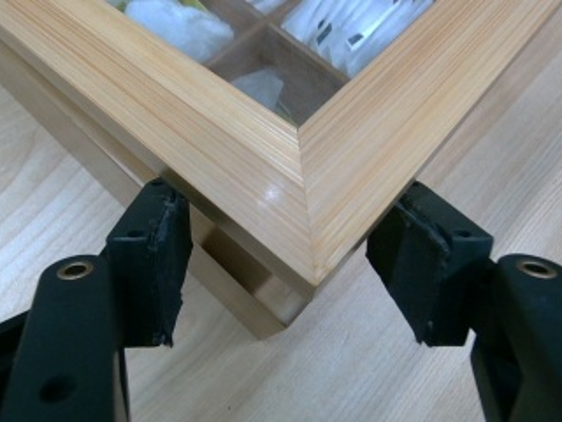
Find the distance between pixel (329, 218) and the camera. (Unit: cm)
8.0cm.
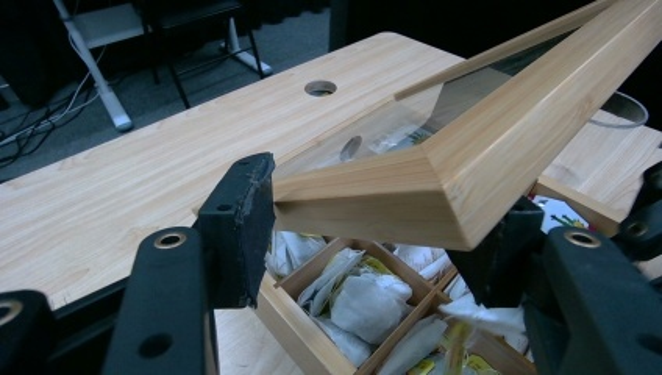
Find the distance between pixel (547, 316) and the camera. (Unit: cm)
7.2cm.
